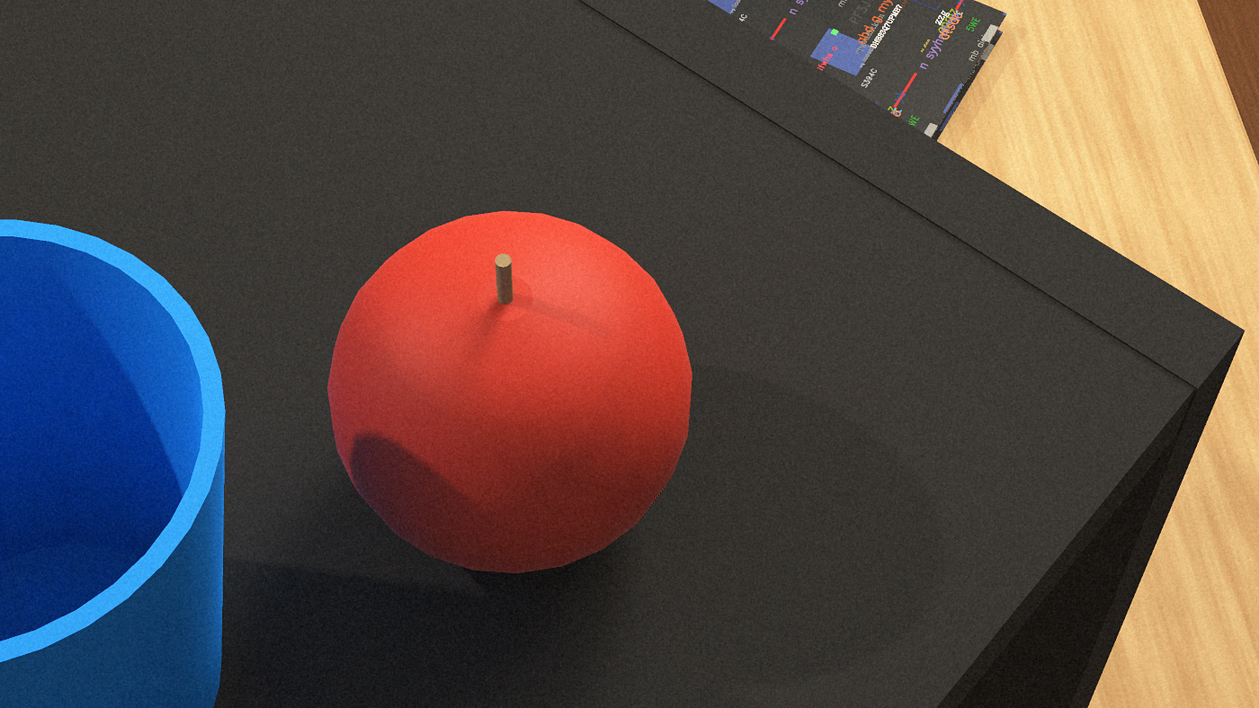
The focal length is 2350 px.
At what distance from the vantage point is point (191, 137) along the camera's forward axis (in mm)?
454

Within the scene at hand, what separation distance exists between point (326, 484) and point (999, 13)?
1.696 ft

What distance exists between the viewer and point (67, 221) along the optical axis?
44.3cm

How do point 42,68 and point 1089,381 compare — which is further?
point 42,68

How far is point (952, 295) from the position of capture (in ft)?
1.43

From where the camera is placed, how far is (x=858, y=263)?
0.44 metres

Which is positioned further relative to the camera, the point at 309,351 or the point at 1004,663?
the point at 1004,663

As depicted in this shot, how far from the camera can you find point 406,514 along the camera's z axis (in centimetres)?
37.3

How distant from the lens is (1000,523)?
409mm

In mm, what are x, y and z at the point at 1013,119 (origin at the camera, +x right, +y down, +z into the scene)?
(140, -86, 856)

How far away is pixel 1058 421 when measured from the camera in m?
0.42

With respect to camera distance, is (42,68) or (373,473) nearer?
(373,473)

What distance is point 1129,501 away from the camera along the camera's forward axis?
465mm

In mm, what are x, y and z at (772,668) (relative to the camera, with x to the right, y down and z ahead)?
(24, 53, 394)

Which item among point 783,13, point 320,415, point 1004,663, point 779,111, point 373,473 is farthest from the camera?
point 783,13

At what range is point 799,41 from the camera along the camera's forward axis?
2.823 ft

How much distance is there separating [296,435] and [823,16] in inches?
19.24

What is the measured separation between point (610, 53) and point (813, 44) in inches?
15.89

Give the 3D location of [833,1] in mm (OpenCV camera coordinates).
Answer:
(76, -131, 871)

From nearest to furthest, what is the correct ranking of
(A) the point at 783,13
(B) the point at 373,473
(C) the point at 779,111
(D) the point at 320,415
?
(B) the point at 373,473, (D) the point at 320,415, (C) the point at 779,111, (A) the point at 783,13

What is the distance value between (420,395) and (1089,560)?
18.4cm

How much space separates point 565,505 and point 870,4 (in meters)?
0.54

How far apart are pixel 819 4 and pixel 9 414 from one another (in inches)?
21.36
